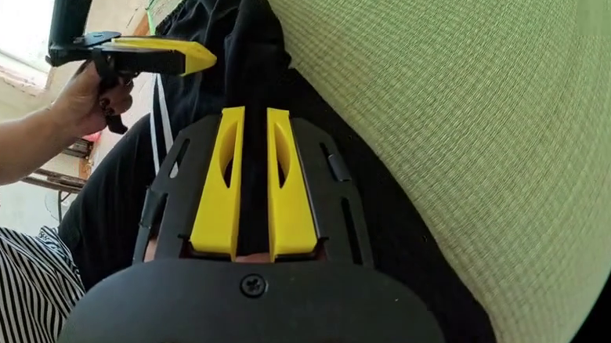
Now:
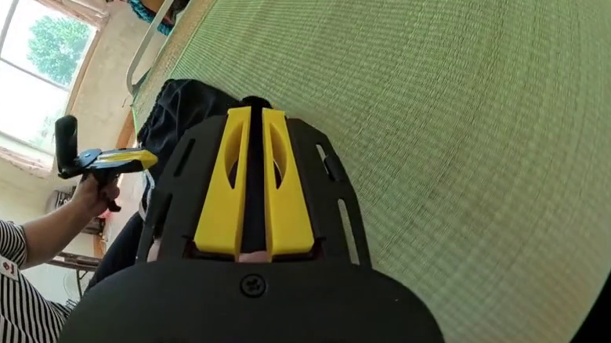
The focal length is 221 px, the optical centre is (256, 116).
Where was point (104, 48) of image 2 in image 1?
out of view
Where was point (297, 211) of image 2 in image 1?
moved
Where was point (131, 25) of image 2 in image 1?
out of view
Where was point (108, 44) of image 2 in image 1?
out of view
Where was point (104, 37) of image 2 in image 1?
out of view
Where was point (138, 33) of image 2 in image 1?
out of view
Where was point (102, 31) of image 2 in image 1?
out of view
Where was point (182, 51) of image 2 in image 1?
out of view
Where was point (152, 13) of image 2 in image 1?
out of view
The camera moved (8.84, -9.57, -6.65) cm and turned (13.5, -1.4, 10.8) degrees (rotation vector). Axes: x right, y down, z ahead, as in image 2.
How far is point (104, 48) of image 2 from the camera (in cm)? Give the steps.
Same point in image 1: out of view, so can't triangulate
Depth by eye ≈ 220.4 cm
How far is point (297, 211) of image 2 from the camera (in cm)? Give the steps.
Same point in image 1: it moved, so can't triangulate
Depth by eye ≈ 6.9 cm
